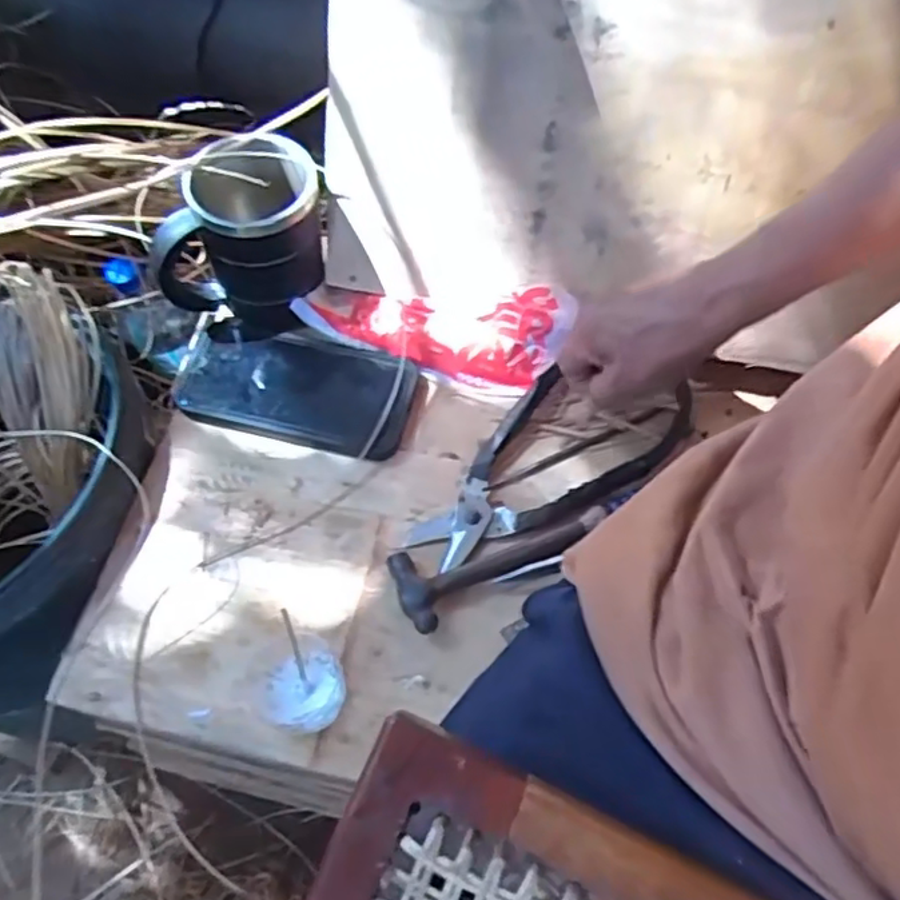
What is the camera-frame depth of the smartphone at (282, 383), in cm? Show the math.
Opposite edges: (188, 361), (410, 414)
Actual size across the view ≈ 16.3 cm
Apparent size = √((410 − 188)² + (414 − 361)²) = 228 px
Focal length ≈ 750 px
Depth = focal length × actual size / apparent size = 750 × 16.3 / 228 = 53.6 cm
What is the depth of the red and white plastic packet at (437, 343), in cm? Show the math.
Opposite edges: (293, 311), (575, 311)
Actual size across the view ≈ 20.0 cm
Apparent size = 575 − 293 = 282 px
Depth = focal length × actual size / apparent size = 750 × 20.0 / 282 = 53.2 cm
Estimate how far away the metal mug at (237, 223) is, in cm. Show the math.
Opposite edges: (257, 134), (257, 337)
Actual size across the view ≈ 14.0 cm
Apparent size = 337 − 134 = 203 px
Depth = focal length × actual size / apparent size = 750 × 14.0 / 203 = 51.7 cm
